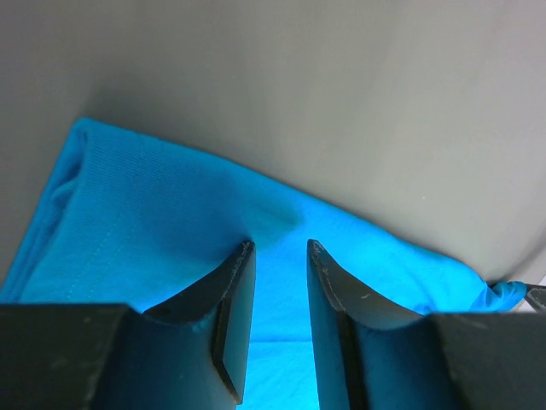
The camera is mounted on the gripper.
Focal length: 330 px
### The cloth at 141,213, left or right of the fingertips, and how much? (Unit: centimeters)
Approximately 4.7 cm left.

